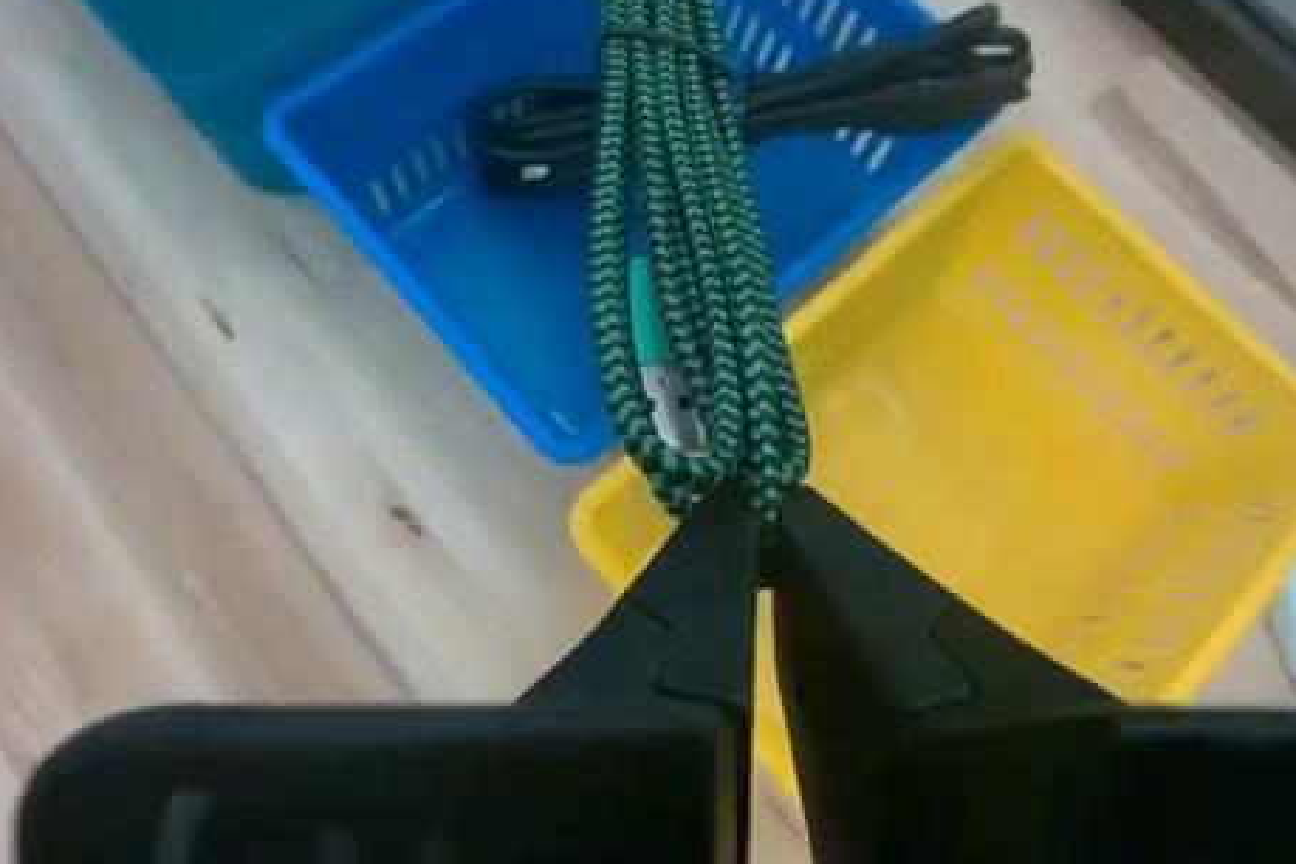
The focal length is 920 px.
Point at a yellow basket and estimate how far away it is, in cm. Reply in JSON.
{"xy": [1085, 453], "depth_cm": 26.3}
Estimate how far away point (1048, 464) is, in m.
0.26
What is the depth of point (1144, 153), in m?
0.31
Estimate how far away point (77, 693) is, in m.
0.22
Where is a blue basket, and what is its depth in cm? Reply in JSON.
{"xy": [478, 252], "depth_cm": 26.5}
